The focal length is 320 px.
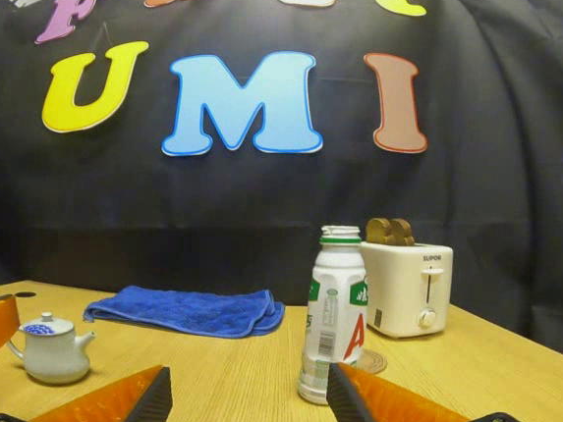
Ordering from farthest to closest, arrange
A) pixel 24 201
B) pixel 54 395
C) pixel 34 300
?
pixel 24 201
pixel 34 300
pixel 54 395

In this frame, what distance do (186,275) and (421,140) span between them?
65.6 cm

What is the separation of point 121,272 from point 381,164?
66.8 cm

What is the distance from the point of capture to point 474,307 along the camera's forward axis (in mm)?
643

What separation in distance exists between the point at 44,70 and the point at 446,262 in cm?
118.1

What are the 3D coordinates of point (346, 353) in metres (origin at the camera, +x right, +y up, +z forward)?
(0.062, -0.146, 0.254)

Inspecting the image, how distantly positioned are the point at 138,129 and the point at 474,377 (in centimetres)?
82.6

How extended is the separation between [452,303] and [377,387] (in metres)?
0.688

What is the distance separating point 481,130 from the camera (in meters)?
0.669

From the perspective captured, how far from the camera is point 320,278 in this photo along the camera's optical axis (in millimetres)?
270

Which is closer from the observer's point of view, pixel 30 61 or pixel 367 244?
pixel 367 244

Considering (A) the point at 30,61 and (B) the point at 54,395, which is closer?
(B) the point at 54,395

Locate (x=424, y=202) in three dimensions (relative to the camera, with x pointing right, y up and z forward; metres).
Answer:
(0.338, 0.028, 0.684)

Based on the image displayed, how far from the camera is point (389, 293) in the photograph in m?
0.456

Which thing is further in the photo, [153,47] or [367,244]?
[153,47]

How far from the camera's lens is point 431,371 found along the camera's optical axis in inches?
12.51

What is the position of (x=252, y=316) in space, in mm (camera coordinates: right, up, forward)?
(-48, -203, 500)

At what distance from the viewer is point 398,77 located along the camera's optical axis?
69.9 centimetres

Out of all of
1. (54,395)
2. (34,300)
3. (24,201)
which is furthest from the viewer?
(24,201)

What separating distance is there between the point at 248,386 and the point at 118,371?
0.525ft

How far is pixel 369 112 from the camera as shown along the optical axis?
687 mm

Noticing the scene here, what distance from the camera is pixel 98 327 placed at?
428 millimetres

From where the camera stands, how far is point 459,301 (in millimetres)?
657
